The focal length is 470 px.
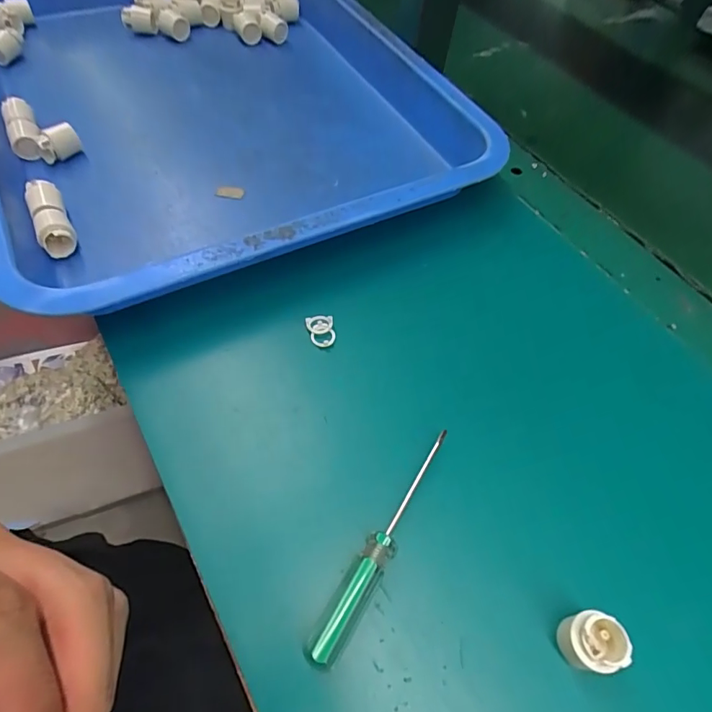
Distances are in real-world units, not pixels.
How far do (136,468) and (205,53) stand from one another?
471mm

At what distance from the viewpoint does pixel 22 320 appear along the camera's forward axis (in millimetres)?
973

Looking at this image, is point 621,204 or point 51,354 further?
point 51,354

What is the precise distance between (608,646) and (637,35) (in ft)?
2.33

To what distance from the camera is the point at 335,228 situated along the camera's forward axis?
284 mm

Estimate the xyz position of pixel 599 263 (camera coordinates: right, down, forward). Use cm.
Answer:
(17.2, -6.5, 33.5)

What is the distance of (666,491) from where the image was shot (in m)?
0.29

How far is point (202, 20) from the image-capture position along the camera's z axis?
48.1cm

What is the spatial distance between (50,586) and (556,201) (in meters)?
0.38

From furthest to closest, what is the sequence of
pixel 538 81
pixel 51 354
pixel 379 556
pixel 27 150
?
pixel 51 354
pixel 538 81
pixel 27 150
pixel 379 556

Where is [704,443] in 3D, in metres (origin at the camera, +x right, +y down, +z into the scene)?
(0.209, 0.053, 0.285)

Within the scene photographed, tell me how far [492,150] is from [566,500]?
0.24m

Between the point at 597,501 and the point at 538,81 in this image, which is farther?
the point at 538,81

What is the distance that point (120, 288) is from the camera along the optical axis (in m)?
0.24

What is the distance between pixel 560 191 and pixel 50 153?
0.38m

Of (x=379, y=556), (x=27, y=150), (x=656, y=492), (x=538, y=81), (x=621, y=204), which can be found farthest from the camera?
(x=621, y=204)

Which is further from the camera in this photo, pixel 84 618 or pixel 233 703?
pixel 233 703

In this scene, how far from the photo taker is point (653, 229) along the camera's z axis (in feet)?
3.33

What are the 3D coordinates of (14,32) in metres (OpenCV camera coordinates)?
(-0.309, -0.292, 0.430)

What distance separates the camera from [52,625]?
0.14 meters

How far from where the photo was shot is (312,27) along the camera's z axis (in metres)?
0.49

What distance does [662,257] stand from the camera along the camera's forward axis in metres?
0.34

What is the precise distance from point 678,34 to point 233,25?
0.52 metres
